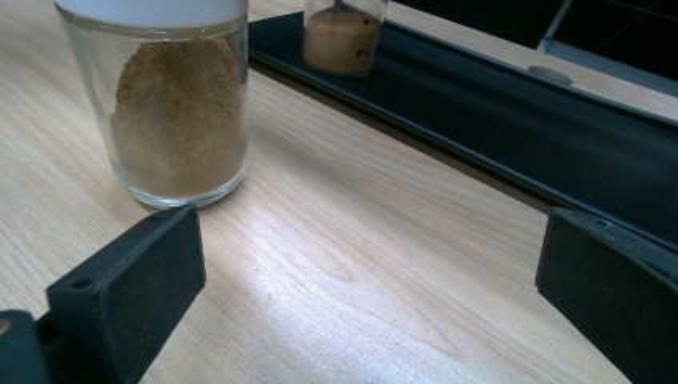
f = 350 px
Question: For the log: distance between the point at (266, 250) and the point at (637, 157)?
Options: 10.6 inches | 6.1 inches
Answer: 10.6 inches

Question: So is the point at (642, 328) further from the camera than 1.4 inches, would you say?
Options: No | Yes
Answer: Yes

Question: Of the point at (637, 157) and the point at (319, 160), which lies nearer to the camera?
Options: the point at (637, 157) | the point at (319, 160)
Answer: the point at (319, 160)

